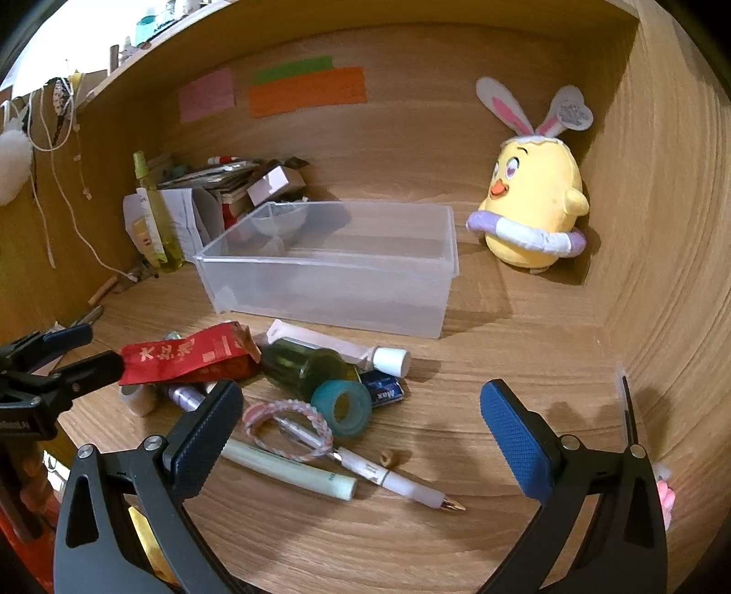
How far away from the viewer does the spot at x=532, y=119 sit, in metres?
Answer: Approximately 0.293 metres.
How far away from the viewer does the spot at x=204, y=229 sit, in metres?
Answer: Approximately 0.375 metres.
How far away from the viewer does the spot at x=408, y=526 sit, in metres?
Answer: Approximately 0.127 metres.
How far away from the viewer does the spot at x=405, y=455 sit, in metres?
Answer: Approximately 0.167 metres.
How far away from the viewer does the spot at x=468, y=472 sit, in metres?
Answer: Approximately 0.151 metres.
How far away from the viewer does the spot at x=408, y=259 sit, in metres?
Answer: Approximately 0.369 metres.
